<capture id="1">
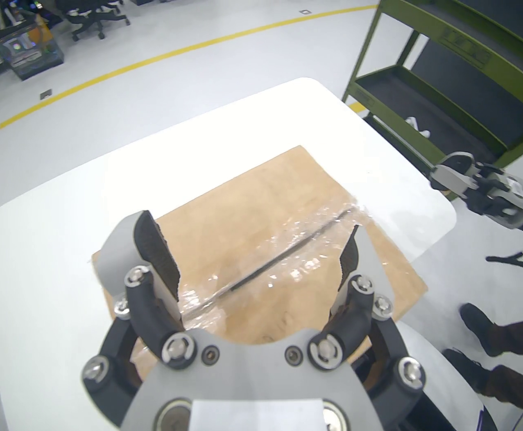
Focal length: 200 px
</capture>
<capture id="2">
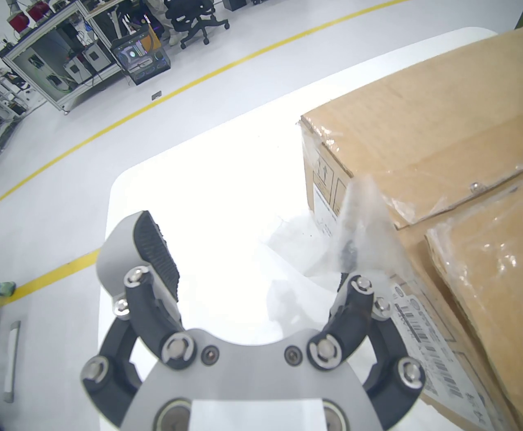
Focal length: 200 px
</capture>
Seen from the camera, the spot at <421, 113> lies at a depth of five inches.
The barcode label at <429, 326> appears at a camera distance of four inches.
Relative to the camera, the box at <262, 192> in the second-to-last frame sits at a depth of ten inches.
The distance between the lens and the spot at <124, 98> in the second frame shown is eighty-three inches.
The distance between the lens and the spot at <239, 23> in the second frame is ninety-four inches.
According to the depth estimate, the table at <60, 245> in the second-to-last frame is fifteen inches from the camera.
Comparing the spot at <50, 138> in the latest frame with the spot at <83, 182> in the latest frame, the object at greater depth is the spot at <50, 138> in the latest frame.
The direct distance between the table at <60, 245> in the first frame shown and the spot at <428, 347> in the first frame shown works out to forty inches.
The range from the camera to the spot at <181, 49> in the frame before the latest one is seventy-three inches.
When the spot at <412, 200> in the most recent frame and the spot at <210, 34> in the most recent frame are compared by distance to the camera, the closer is the spot at <412, 200> in the most recent frame.
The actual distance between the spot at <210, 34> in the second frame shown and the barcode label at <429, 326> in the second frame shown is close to one hundred thirty-seven inches.
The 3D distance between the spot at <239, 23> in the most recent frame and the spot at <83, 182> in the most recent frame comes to one hundred four inches.
